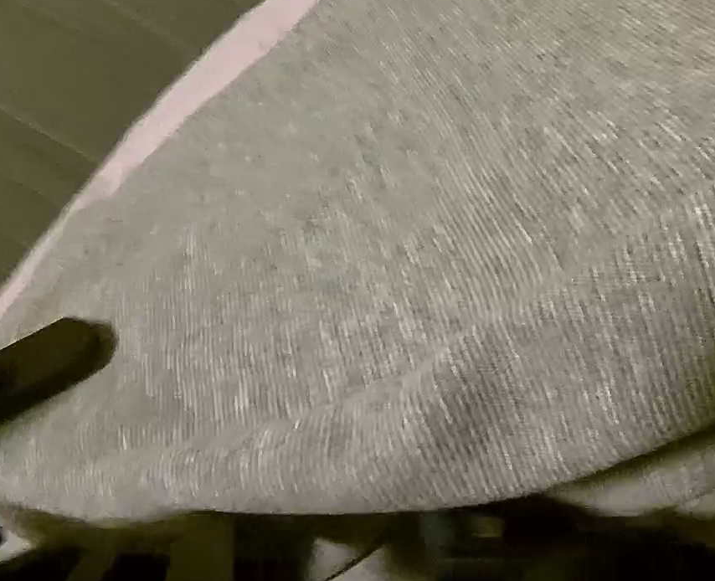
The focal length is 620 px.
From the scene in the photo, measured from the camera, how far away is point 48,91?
115.2 centimetres

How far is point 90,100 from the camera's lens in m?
1.188

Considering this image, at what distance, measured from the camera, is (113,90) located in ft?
3.890

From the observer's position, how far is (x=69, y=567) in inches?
2.81

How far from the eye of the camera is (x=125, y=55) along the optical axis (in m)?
1.138

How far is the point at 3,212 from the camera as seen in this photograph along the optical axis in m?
1.324
